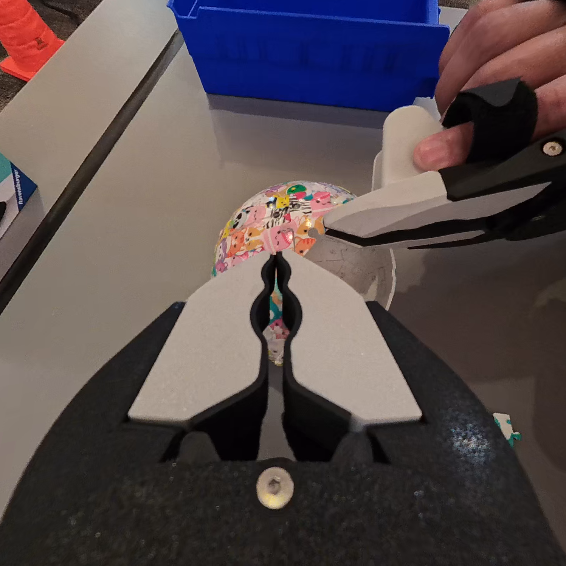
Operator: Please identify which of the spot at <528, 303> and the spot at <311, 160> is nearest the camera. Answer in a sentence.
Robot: In the depth comparison of the spot at <528, 303> and the spot at <311, 160>, the closer one is the spot at <528, 303>.
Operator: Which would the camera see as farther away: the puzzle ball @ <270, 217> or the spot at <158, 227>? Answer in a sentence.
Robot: Given the puzzle ball @ <270, 217> and the spot at <158, 227>, the farther one from the lens is the spot at <158, 227>.
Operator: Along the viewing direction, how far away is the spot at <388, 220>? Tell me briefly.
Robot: The spot at <388, 220> is at a depth of 5.5 in.
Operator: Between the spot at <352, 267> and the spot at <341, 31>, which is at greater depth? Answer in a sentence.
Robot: Of the spot at <352, 267> and the spot at <341, 31>, the one sitting further away is the spot at <341, 31>.
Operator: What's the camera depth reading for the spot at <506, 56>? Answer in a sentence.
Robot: The spot at <506, 56> has a depth from the camera of 5.2 in.
